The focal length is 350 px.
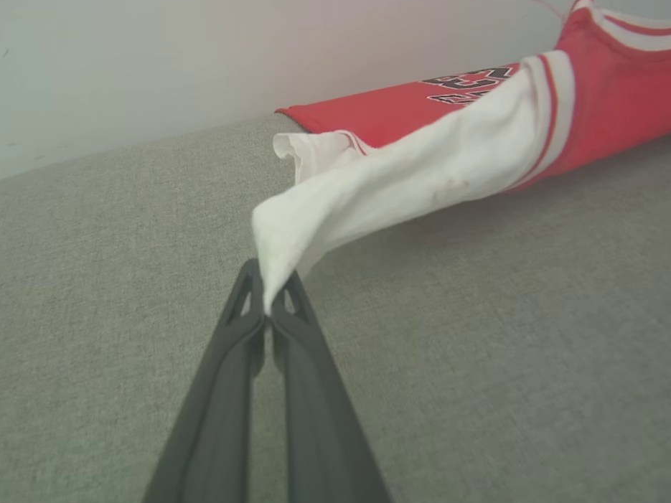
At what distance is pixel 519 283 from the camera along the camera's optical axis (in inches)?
7.19

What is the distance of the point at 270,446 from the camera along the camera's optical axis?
0.438ft

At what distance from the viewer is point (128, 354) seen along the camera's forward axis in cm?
15.4

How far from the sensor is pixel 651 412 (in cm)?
14.8

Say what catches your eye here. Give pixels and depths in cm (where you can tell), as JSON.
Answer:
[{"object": "garment", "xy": [639, 96]}, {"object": "pale wall", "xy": [78, 68], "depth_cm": 36.9}]

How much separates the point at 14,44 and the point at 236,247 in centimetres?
40.1

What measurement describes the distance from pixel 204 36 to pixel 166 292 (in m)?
0.362

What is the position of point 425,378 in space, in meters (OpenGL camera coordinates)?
(0.036, -0.052, -0.152)

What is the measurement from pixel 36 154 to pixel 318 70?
1.337 ft

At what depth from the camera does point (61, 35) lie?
1.114ft

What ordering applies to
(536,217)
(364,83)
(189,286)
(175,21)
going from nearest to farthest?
(189,286)
(536,217)
(175,21)
(364,83)

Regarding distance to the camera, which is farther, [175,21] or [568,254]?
[175,21]

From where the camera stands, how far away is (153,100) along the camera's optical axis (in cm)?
42.6

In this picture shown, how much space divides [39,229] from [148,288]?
11.1 centimetres

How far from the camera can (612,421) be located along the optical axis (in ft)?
0.477

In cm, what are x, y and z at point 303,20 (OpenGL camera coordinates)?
(-3.9, 28.5, -42.1)

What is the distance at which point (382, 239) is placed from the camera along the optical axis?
7.82 inches

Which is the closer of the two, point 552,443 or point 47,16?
point 552,443
